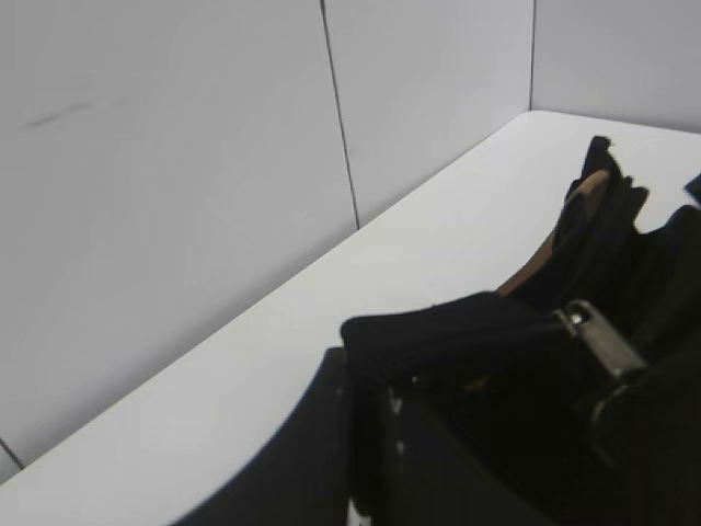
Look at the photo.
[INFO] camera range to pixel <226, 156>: 45.4 cm
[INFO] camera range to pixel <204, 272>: 47.1 cm
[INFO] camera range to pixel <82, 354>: 41.2 cm
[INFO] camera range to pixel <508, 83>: 74.2 cm
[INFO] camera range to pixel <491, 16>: 66.9 cm
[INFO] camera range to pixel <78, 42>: 35.2 cm
